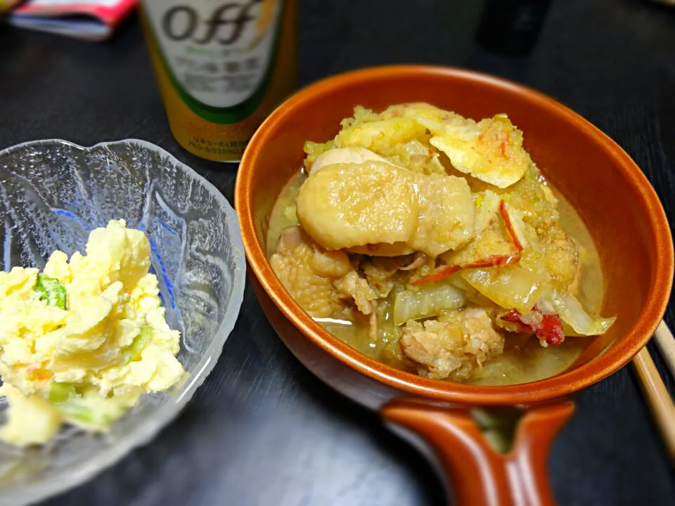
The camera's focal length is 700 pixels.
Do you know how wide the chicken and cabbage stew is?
roughly 0.130 m
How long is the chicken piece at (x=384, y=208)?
roughly 0.063 m
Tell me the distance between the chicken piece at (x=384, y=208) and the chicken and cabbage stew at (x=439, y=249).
roughly 0.026 m
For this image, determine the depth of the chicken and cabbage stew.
roughly 0.251 m
